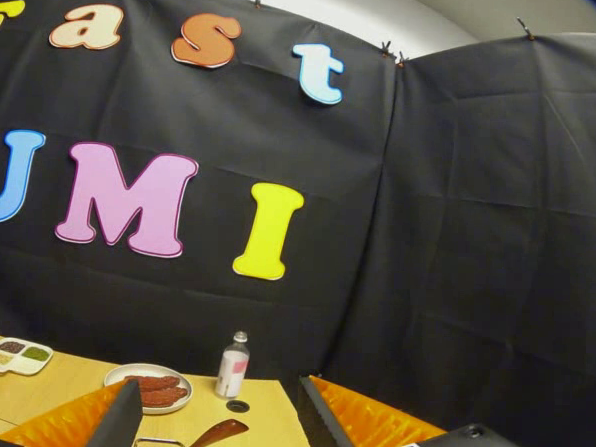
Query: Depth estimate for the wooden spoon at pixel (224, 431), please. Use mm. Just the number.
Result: 301
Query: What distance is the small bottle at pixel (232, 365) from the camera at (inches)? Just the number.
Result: 24.1
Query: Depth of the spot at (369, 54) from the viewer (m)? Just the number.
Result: 1.104
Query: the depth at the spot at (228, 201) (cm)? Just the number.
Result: 85.7
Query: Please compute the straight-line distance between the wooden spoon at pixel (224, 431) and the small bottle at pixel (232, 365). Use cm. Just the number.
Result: 32.2
